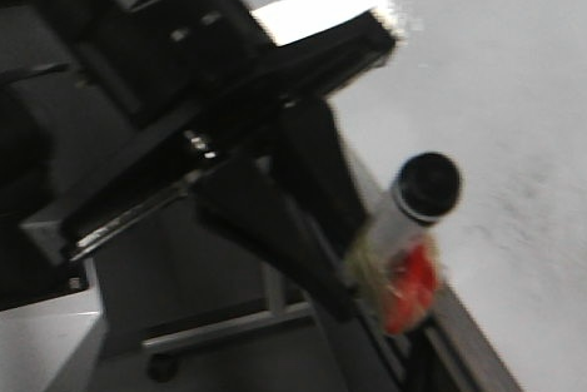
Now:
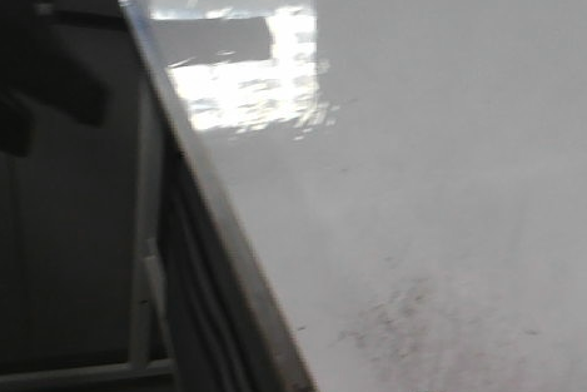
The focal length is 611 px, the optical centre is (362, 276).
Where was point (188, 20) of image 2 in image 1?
out of view
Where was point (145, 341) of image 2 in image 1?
[279, 288]
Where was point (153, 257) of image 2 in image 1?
hidden
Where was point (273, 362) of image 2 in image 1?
hidden
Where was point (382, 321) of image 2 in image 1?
[506, 209]
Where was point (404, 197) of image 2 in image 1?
[511, 81]
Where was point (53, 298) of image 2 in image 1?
[193, 261]
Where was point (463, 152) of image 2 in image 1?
[567, 18]
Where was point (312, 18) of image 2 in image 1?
out of view
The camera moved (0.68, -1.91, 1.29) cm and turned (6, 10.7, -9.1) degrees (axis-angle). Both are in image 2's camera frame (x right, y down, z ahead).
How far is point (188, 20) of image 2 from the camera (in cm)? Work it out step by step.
Same point in image 1: out of view, so can't triangulate
Estimated depth ≈ 66.4 cm
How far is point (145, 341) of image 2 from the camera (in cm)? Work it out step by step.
Same point in image 1: (279, 288)
Lens distortion: small
Corrected for the turn = (279, 288) rotated by (-6, -10.7, 9.1) degrees = (152, 331)
Parallax in y = 331 − 341 = -10 px
Pixels from centre = 331 − 276 = 55 px
Depth = (focal length × move down − pixels from centre × move ahead) / parallax = (611 × (-1.91) − 55 × 1.29) / (-10) = (-1167.01 − 70.95) / (-10) = -1237.96 / (-10) = 123.8 cm
